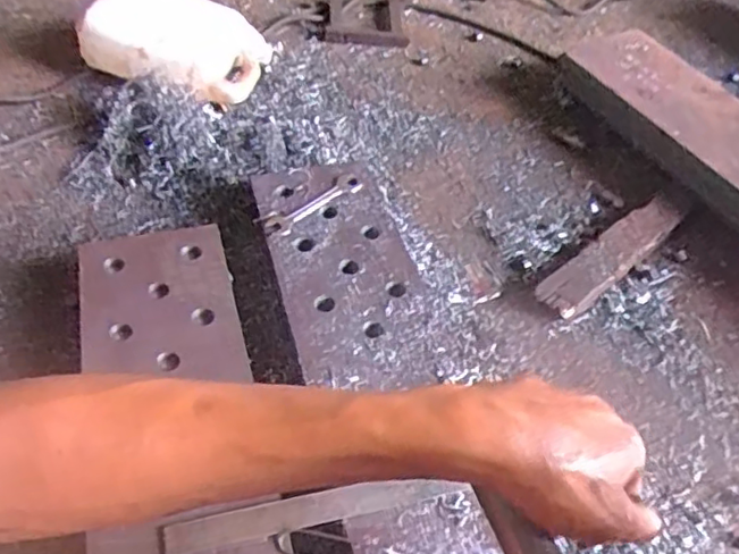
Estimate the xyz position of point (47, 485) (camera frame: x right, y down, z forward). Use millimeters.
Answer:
(-148, 96, 311)

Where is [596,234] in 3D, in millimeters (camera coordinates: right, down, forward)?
(370, -69, 1115)

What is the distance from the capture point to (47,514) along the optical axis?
0.32 metres

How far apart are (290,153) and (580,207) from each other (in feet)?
1.66

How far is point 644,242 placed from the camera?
1.08 meters

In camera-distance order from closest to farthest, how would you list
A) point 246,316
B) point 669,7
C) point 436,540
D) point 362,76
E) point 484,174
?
point 436,540 → point 246,316 → point 484,174 → point 362,76 → point 669,7

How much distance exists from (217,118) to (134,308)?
0.49 meters

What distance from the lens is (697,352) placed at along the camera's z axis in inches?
39.46

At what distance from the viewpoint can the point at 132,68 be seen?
1221mm

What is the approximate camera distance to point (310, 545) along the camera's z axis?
68.6 cm

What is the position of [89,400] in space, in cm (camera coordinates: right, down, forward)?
(-13.1, 5.8, 31.6)

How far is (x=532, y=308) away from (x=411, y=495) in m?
0.41

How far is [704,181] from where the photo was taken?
3.618 ft

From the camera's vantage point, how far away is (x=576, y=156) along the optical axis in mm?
1259

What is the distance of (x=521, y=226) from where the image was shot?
1134 millimetres

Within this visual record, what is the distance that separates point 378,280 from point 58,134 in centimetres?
67.3

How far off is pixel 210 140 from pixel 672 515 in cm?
86.6

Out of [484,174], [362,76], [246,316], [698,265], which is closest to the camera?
[246,316]

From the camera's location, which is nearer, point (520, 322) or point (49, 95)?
point (520, 322)

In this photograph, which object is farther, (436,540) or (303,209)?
(303,209)

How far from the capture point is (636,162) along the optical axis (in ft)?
3.87

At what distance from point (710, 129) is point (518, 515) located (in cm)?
105.5

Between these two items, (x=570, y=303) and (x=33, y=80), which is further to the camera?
(x=33, y=80)
